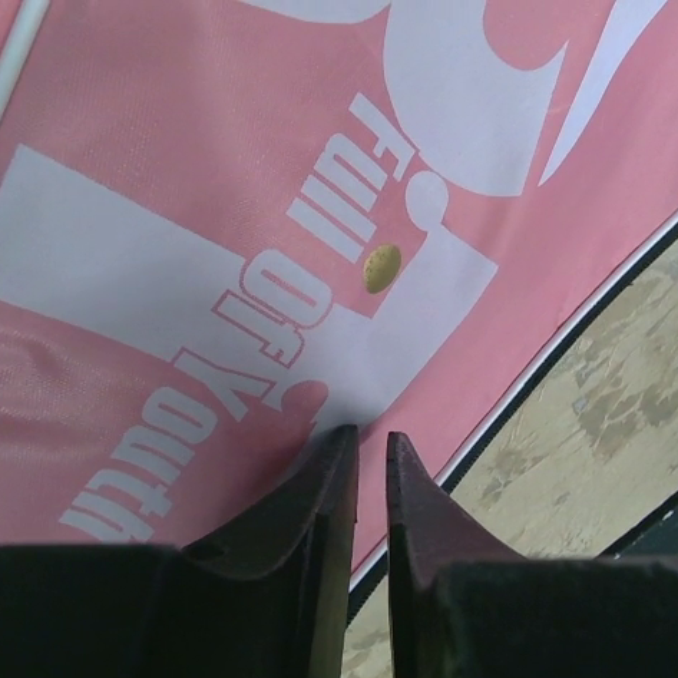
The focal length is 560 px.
### how far sideways is the pink bag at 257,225 from the tool tip
[A] 22 mm right [B] 22 mm left
[B]

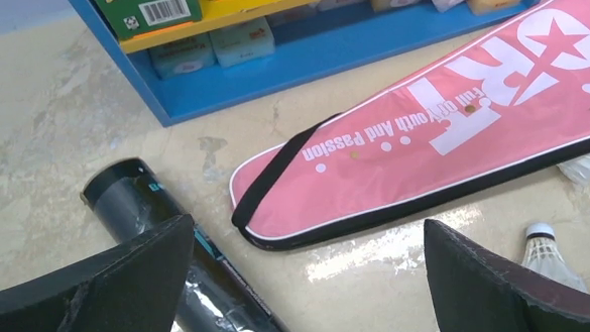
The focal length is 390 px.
### how far sideways is the white shuttlecock at 581,171 from the tool tip
[A] 279 mm left [B] 279 mm right
[B]

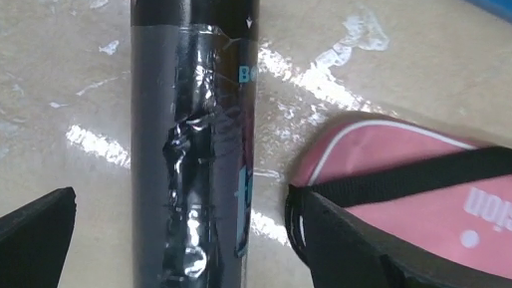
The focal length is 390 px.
### how far sideways is the bag at 404,210 from the tool tip
[A] 121 mm right [B] 121 mm left
[A]

